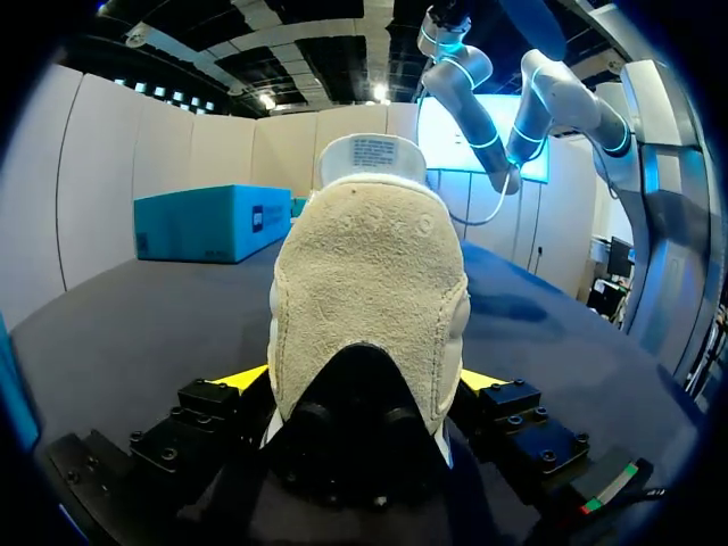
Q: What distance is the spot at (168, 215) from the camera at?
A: About 13.6 inches.
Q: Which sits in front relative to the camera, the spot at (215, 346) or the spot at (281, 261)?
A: That's the spot at (281, 261).
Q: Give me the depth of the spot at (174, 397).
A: That's 4.2 inches.
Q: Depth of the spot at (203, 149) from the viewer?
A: About 71.9 inches from the camera.
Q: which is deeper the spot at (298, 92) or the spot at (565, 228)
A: Looks like the spot at (298, 92).
